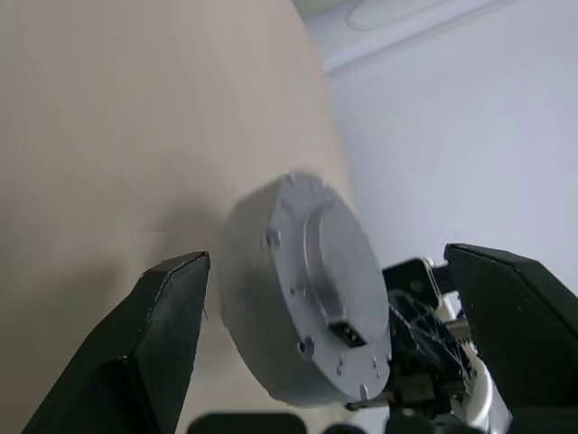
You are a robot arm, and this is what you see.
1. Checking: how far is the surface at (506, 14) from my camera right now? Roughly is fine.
The depth is 85 cm.
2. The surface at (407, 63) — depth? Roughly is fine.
About 92 cm.
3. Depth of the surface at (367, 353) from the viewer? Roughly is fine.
14 cm.
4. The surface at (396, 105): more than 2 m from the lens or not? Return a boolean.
false
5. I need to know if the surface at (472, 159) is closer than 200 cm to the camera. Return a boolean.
true
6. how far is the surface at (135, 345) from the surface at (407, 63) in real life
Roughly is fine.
That's roughly 101 cm.
